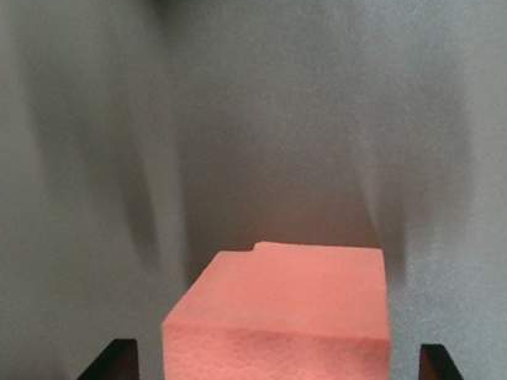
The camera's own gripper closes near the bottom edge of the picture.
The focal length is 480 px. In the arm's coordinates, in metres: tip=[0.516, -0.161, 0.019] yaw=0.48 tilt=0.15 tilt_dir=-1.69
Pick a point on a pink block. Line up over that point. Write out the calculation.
Pink block: at (276, 339)
Spot straight below the gripper: (279, 368)
Error right in the picture: about 0.005 m
Error up in the picture: about 0.032 m
Picture right, in the arm's axes = (cos(yaw), sin(yaw)) = (cos(0.48), sin(0.48)) = (0.887, 0.462)
Picture up, in the arm's axes = (-sin(yaw), cos(yaw)) = (-0.462, 0.887)
Move = error right * picture right + error up * picture up = 0.005 * (0.887, 0.462) + 0.032 * (-0.462, 0.887) = (-0.010, 0.031) m
Goal = tip + move = (0.516, -0.161) + (-0.010, 0.031) = (0.506, -0.130) m
Length of the move = sqrt((-0.010)^2 + 0.031^2) = 0.033 m
Lined up already (within 0.02 m)? 0.033 >= 0.02, so no
